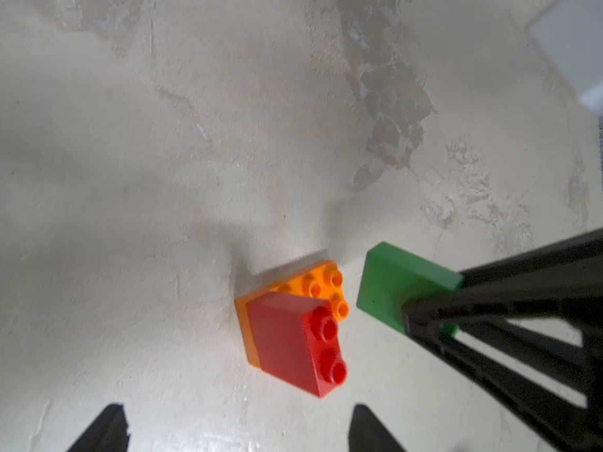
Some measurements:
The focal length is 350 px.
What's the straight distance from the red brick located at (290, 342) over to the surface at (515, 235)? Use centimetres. 31.0 cm
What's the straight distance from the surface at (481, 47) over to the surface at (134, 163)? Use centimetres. 34.4 cm
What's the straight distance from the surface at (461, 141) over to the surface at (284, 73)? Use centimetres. 18.7 cm
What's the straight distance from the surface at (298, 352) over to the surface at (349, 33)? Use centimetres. 18.9 cm
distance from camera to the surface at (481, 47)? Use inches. 14.0 in
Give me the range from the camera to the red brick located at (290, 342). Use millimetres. 144 mm
